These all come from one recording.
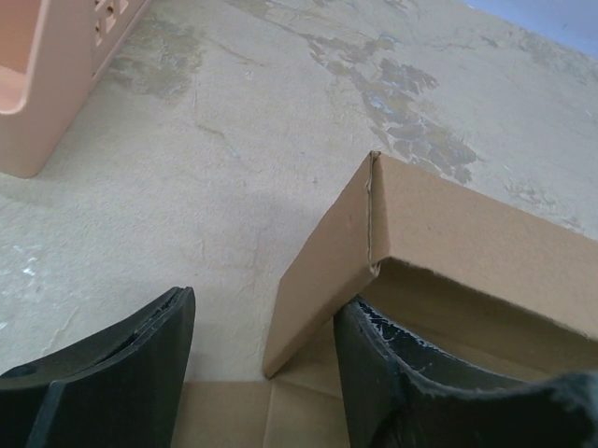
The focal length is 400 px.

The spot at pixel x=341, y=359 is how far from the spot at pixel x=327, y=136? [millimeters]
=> ~178 mm
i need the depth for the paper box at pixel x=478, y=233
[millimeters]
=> ~130 mm
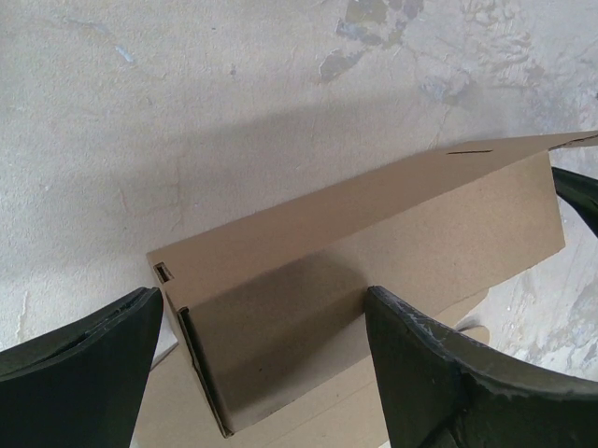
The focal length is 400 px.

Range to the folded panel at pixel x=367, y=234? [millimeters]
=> ~149 mm
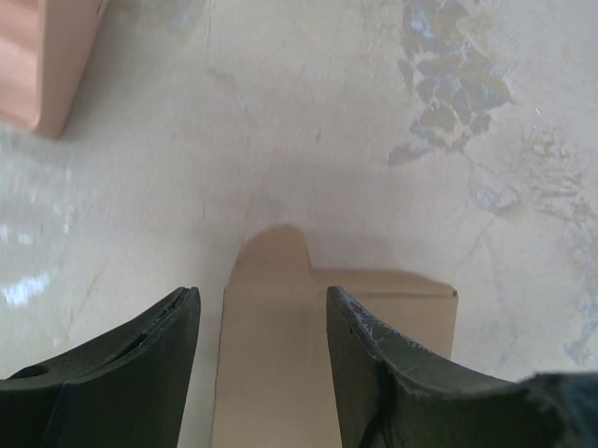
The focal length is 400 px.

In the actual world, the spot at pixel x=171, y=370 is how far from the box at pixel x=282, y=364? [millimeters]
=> ~104 mm
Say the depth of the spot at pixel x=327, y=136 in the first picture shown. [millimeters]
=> ~273 mm
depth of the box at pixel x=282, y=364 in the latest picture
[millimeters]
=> ~202 mm
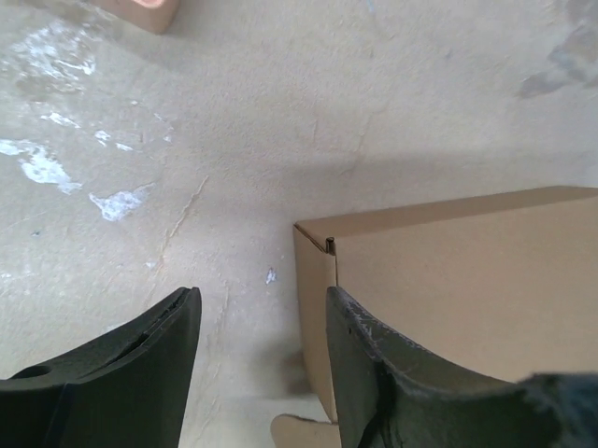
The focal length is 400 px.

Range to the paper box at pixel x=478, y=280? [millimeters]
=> ~198 mm
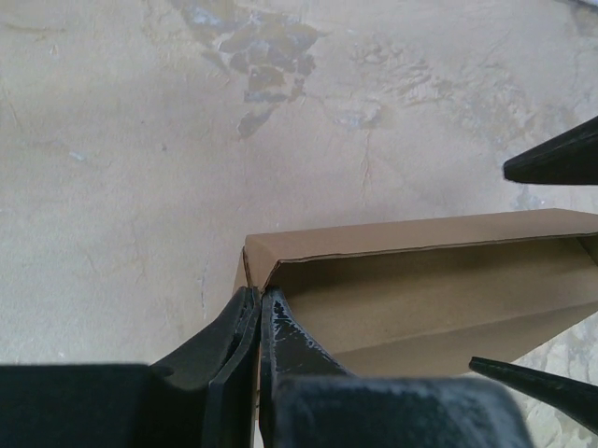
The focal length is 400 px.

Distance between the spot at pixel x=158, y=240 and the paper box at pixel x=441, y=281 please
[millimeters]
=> ~166 mm
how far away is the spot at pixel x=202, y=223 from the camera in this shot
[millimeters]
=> ~257 mm
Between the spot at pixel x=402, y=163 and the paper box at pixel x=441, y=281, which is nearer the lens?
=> the paper box at pixel x=441, y=281
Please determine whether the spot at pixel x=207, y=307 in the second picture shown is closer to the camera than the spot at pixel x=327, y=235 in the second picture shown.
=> yes
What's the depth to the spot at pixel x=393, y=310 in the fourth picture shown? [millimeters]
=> ~187 mm
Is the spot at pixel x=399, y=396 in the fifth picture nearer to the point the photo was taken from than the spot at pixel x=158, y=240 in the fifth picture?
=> yes
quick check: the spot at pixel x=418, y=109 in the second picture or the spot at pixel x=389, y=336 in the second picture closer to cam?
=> the spot at pixel x=389, y=336 in the second picture
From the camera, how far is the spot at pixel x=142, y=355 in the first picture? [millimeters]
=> ~90 mm
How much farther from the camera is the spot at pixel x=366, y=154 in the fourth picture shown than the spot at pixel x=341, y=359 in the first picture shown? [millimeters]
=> 96 mm
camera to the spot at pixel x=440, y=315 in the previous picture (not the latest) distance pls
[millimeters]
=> ~195 mm
